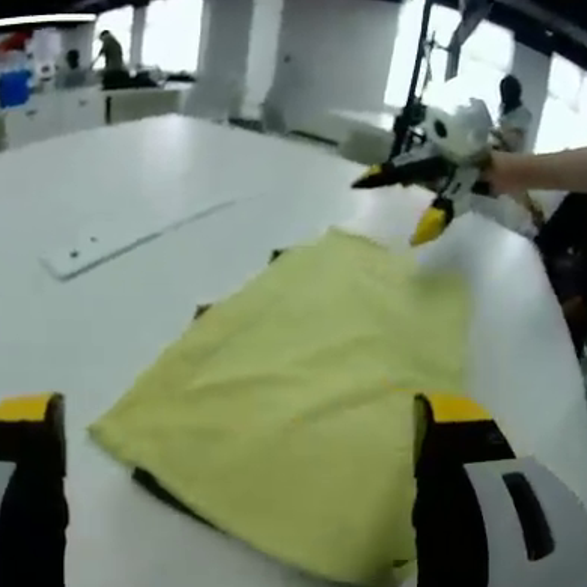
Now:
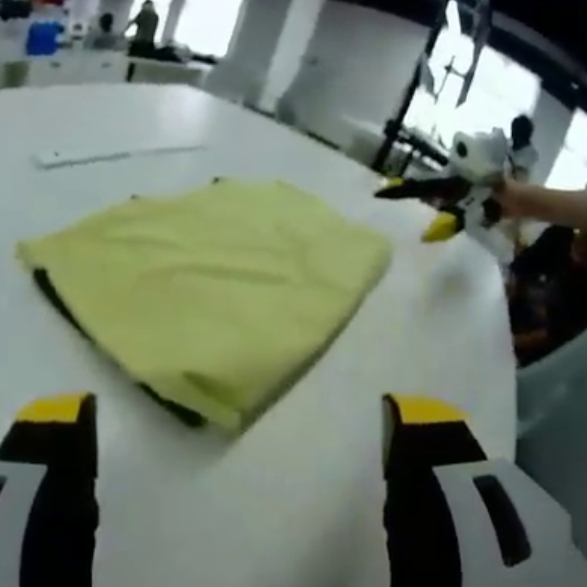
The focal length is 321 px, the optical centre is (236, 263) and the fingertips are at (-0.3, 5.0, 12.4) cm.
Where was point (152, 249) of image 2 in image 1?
[253, 392]
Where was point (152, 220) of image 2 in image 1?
[237, 346]
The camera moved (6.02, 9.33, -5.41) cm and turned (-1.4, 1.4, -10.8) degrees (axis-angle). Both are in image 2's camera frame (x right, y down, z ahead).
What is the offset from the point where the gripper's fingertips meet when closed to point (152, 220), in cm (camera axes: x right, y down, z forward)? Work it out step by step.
In image 1: (237, 346)
Lens distortion: small
With the camera's turn undone = (237, 346) rotated by (1.4, -1.4, 10.8) degrees = (214, 336)
Disparity in y = 336 − 220 = 116 px
Pixels from centre = 336 − 263 = 73 px
Depth = (focal length × move down − pixels from centre × move ahead) / disparity = (321 × 9.33 − 73 × (-5.41)) / 116 = (2994.93 − (-394.93)) / 116 = 3389.86 / 116 = 29.2 cm
Right of the camera ≈ -7.8 cm
Down from the camera ≈ -4.1 cm
From the fingertips = (right, down, depth) − fingertips = (-7.8, -4.1, 29.2) − (-0.3, 5.0, 12.4) = (-7.5, -9.1, 16.8) cm
Between the fingers? no
